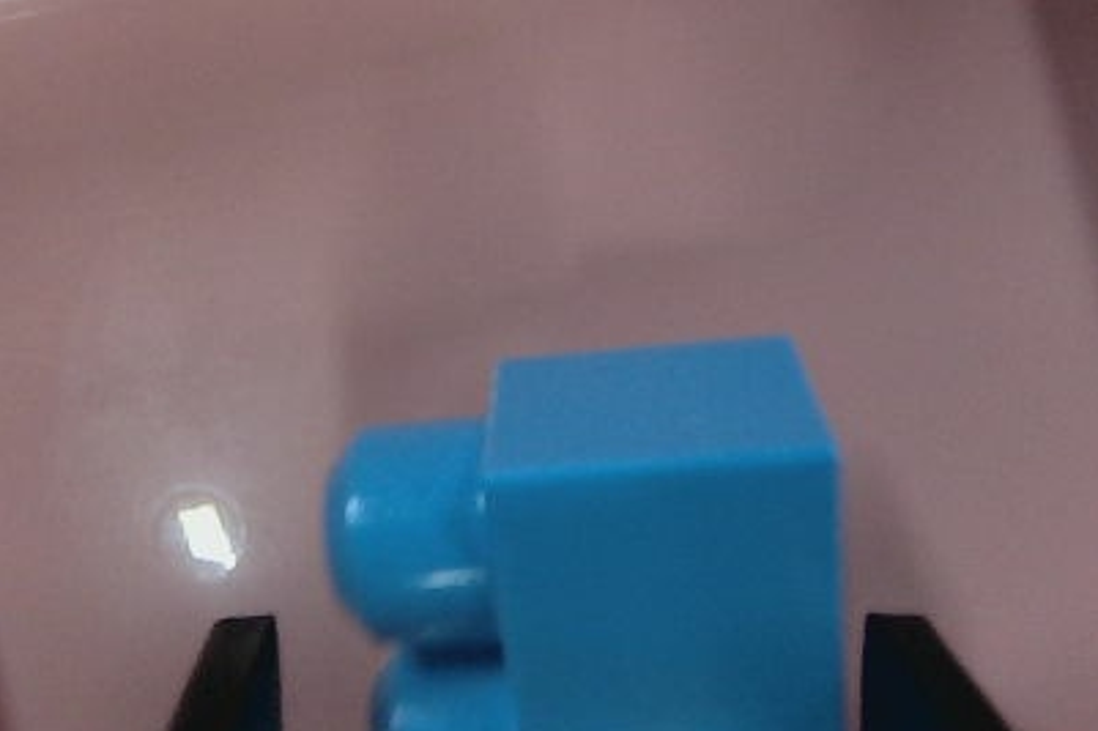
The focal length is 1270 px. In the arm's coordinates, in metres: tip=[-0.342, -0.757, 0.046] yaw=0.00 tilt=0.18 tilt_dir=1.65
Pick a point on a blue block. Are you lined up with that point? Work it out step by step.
Blue block: pixel (601, 565)
Where the gripper would land: (582, 654)
Gap right in the picture ~ 0.002 m
Gap up in the picture ~ 0.015 m
Picture right, in the arm's axes = (cos(yaw), sin(yaw)) = (cos(0.00), sin(0.00)) = (1.000, 0.000)
Picture up, in the arm's axes = (-sin(yaw), cos(yaw)) = (0.000, 1.000)
Move = gap right * picture right + gap up * picture up = 0.002 * (1.000, 0.000) + 0.015 * (0.000, 1.000) = (0.002, 0.015) m
Target = tip + move = (-0.342, -0.757) + (0.002, 0.015) = (-0.340, -0.742) m
Length of the move = sqrt(0.002**2 + 0.015**2) = 0.015 m
Lined up (within 0.02 m)? 0.015 < 0.02, so yes
